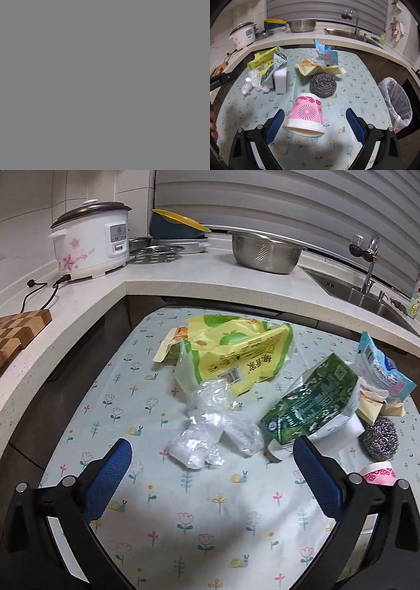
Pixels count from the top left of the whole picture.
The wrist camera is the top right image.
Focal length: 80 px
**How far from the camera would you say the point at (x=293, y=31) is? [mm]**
544 millimeters.

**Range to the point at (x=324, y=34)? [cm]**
The depth is 48.9 centimeters.

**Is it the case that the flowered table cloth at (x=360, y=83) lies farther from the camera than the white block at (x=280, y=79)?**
yes

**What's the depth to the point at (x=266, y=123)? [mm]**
It's roughly 73 millimeters from the lens.

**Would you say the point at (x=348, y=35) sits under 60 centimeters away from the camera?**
no

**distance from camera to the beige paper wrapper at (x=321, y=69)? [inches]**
The camera is 9.0 inches from the beige paper wrapper at (x=321, y=69).

